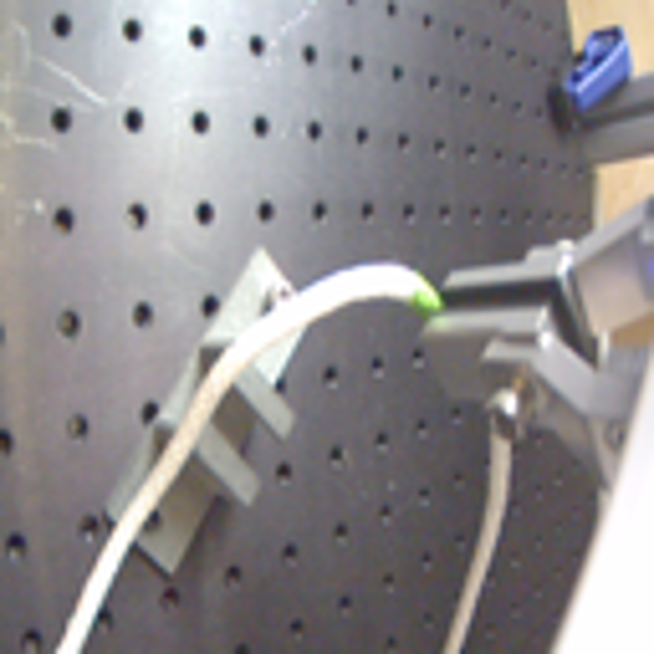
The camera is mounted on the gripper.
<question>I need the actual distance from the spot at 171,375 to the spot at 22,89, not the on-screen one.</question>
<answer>Around 9 centimetres.</answer>
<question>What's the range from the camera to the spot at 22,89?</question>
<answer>14 centimetres or so.</answer>
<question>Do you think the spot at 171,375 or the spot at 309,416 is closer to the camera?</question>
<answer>That's the spot at 171,375.</answer>
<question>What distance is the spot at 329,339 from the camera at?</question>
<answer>It's roughly 22 centimetres from the lens.</answer>
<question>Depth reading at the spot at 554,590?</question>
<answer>33 centimetres.</answer>
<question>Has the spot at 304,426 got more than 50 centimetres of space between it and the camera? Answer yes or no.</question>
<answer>No</answer>
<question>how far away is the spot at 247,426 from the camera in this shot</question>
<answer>About 19 centimetres.</answer>
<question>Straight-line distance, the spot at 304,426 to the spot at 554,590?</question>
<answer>Estimated: 23 centimetres.</answer>
